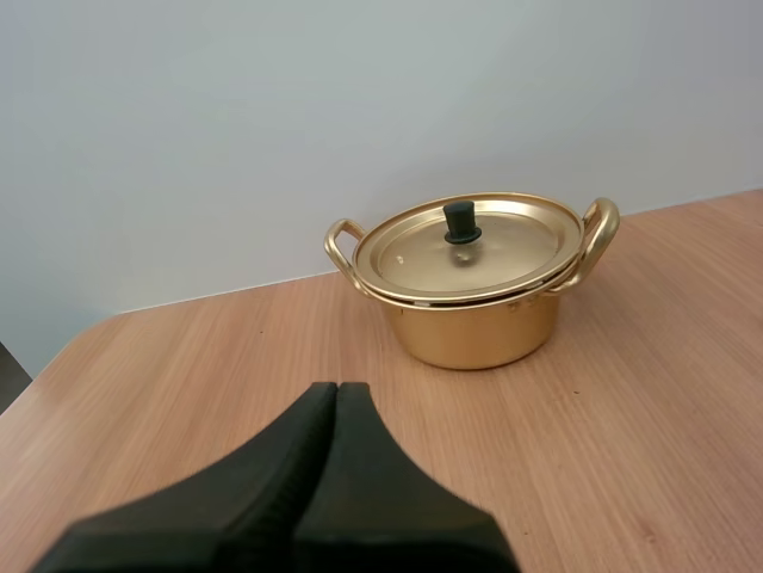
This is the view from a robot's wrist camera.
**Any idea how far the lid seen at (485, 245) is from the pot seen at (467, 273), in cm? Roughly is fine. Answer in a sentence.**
The vector from the lid seen at (485, 245) to the pot seen at (467, 273) has a length of 4 cm.

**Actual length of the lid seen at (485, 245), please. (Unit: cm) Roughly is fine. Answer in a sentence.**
The longest visible dimension of the lid seen at (485, 245) is 16 cm.

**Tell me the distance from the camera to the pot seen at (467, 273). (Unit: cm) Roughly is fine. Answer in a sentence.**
The distance from the camera to the pot seen at (467, 273) comes out to 30 cm.

